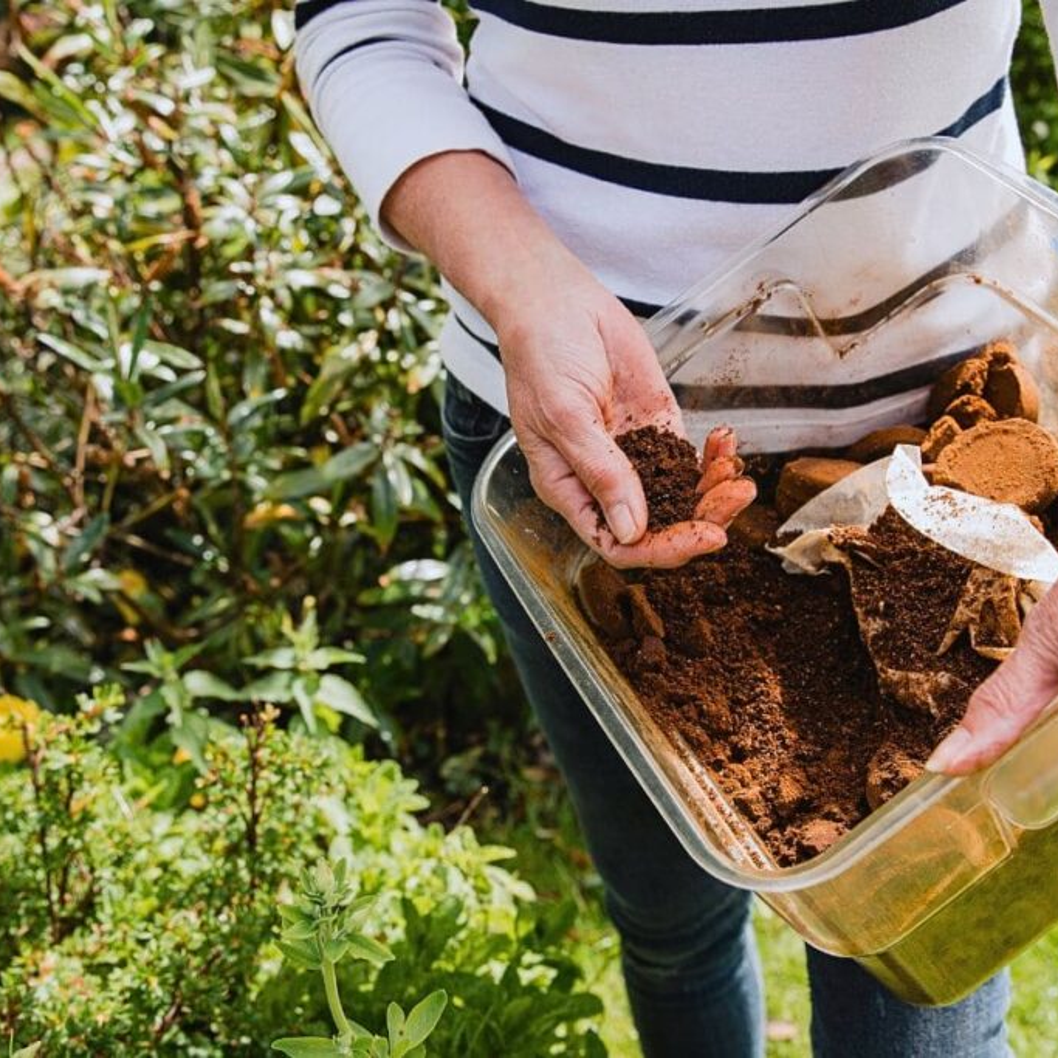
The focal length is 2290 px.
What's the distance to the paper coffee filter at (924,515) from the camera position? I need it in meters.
About 0.94 meters

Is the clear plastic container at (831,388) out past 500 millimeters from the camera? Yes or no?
Yes

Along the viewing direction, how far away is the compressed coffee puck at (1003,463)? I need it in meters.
About 0.96 meters

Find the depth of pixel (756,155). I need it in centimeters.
About 103 centimeters

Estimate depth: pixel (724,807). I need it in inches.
About 36 inches

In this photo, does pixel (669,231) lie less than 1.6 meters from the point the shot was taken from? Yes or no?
Yes

